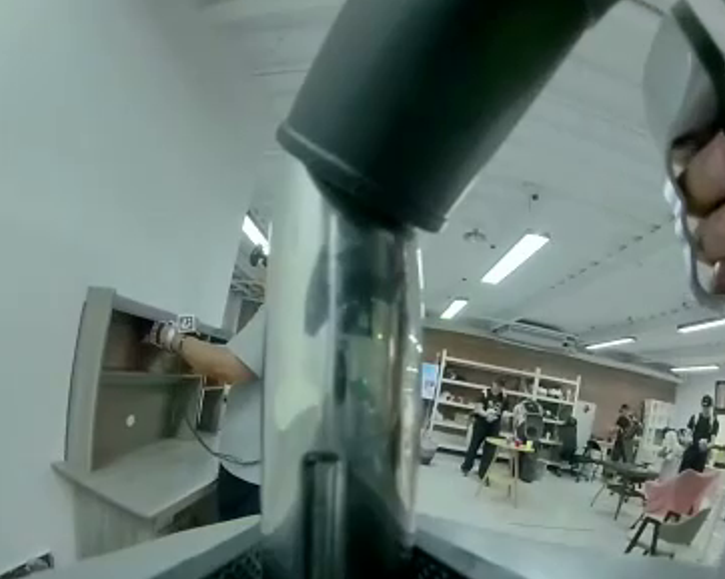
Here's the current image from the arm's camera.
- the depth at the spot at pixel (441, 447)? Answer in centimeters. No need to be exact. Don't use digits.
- Four hundred fifty-three centimetres
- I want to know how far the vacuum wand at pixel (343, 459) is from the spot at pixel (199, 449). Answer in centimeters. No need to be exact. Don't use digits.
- One hundred forty-seven centimetres
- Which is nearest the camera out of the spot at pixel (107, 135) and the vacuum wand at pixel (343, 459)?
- The vacuum wand at pixel (343, 459)
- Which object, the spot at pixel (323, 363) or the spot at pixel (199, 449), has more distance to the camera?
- The spot at pixel (199, 449)
